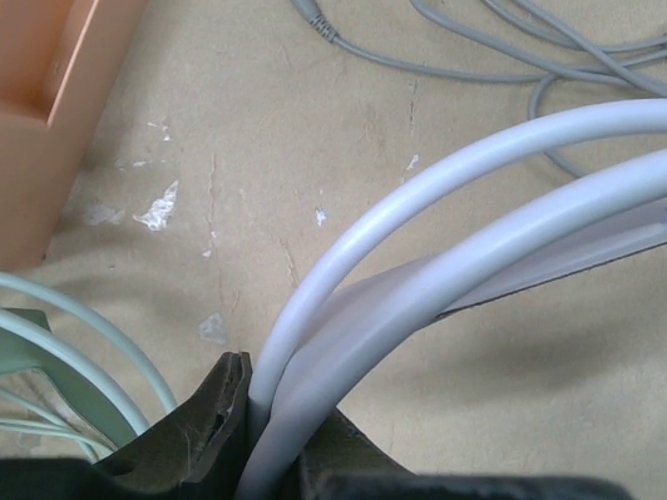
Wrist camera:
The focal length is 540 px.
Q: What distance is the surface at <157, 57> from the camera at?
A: 27.9 centimetres
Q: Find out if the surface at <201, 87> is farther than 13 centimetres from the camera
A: Yes
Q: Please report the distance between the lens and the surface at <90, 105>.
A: 27.0 centimetres
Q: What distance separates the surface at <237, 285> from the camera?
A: 29.0 centimetres
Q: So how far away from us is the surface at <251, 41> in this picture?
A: 27.6 centimetres
